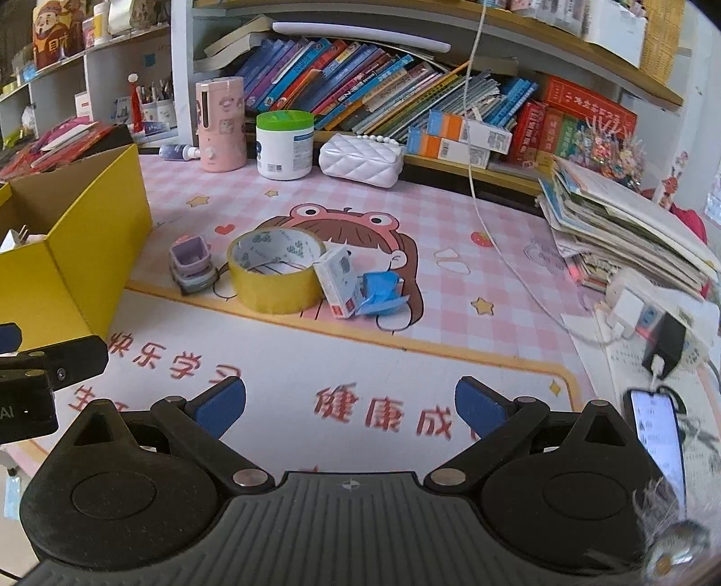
**Question:** From where the camera sits, does the small white carton at (x=338, y=280) lie nearer than point (x=341, y=176)?
**Answer:** yes

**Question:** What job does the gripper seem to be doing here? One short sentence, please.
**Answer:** It seems to be getting ready to pick up one of the small items on the desk, perhaps to tidy it away.

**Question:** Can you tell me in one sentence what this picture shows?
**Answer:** A black two-fingered gripper reaches over a desk with a cartoon mat, where a roll of tape and a few small items sit in front of a row of books and other clutter.

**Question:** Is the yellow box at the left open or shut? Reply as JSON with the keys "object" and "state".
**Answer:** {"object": "yellow box", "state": "open"}

